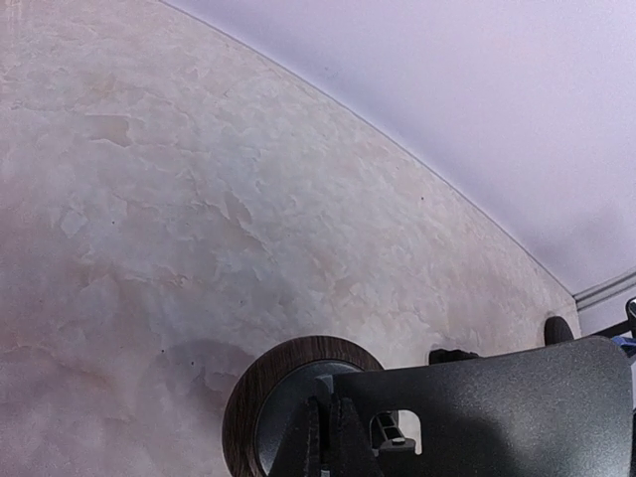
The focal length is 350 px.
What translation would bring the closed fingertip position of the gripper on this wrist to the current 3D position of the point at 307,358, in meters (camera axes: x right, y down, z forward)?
(-0.006, 0.000, 0.049)

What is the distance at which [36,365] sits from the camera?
5.11 inches

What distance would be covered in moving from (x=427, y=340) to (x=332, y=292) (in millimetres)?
104

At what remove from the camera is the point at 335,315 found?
0.816 feet

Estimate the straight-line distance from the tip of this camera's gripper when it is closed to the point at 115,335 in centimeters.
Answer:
13.0

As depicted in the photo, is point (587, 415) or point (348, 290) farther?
point (348, 290)

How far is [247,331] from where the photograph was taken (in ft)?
0.681

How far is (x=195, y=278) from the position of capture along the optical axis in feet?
0.669

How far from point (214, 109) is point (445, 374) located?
0.264 metres

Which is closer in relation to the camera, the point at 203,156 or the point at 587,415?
the point at 587,415

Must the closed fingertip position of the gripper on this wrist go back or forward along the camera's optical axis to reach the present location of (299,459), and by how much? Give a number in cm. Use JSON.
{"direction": "back", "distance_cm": 3.1}

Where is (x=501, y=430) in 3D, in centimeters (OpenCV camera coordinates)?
(5.8, 6.1, 9.0)

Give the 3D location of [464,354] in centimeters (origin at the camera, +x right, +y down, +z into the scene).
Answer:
(12.4, 9.8, 27.1)

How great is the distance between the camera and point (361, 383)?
0.100m

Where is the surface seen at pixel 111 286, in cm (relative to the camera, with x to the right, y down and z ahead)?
(-11.6, 2.7, 17.2)

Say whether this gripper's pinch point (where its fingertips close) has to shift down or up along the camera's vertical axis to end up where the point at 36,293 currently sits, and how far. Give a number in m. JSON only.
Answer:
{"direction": "up", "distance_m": 0.021}

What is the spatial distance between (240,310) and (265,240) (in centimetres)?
5.6

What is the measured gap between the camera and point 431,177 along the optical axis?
0.420 m

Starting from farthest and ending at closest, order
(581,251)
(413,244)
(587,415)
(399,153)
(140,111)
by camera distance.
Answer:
(581,251), (399,153), (413,244), (140,111), (587,415)

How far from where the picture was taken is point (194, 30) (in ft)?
1.004

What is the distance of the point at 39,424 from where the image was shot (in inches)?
4.61

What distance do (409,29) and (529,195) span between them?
30.1 cm

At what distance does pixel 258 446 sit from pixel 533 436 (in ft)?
0.331

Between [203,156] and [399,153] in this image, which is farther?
[399,153]

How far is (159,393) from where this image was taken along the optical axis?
0.162 metres

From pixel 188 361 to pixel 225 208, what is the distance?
108mm

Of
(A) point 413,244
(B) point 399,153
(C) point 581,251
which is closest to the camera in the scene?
(A) point 413,244
